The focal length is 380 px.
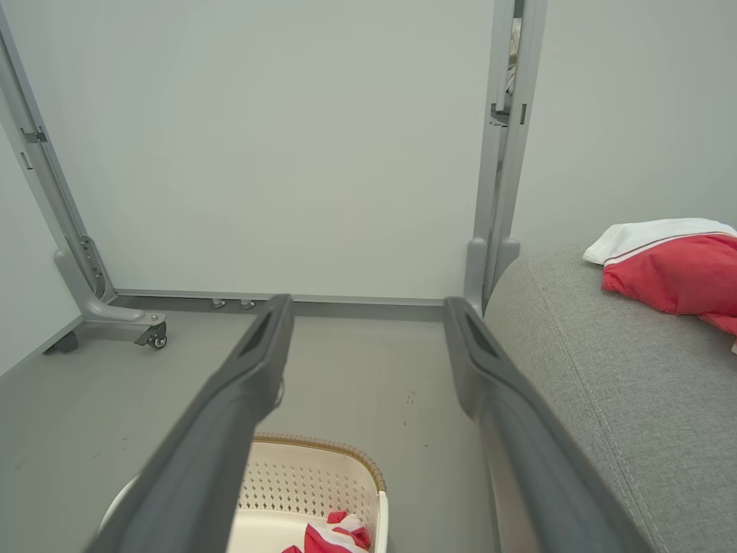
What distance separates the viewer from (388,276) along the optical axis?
88.6 centimetres

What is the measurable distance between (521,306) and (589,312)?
8.6cm

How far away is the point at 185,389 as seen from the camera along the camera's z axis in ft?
2.537

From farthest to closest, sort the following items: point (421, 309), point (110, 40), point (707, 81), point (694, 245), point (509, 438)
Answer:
1. point (421, 309)
2. point (110, 40)
3. point (707, 81)
4. point (694, 245)
5. point (509, 438)

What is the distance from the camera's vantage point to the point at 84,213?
893 millimetres

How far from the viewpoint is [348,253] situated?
0.870 m

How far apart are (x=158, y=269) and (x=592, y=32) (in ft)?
3.439

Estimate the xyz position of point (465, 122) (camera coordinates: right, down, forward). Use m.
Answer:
(0.182, -0.289, 0.712)

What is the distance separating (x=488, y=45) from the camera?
65.0cm

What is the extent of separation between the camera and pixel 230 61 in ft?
2.298

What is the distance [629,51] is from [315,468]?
81.9cm

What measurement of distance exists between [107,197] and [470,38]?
33.78 inches

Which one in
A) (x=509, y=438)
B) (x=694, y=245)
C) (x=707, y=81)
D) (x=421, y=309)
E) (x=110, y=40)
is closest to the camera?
(x=509, y=438)

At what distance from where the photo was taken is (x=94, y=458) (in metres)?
0.638

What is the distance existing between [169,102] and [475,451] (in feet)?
2.886

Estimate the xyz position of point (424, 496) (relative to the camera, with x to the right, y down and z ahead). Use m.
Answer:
(0.085, 0.332, 0.568)

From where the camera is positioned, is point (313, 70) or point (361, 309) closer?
point (313, 70)

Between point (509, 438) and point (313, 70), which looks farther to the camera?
point (313, 70)

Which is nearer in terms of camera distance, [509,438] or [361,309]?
[509,438]

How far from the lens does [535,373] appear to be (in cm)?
38.0

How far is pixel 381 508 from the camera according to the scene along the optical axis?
390 mm

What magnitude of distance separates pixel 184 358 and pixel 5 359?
1.109ft

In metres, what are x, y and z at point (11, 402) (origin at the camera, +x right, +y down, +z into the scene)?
(-0.775, 0.273, 0.760)
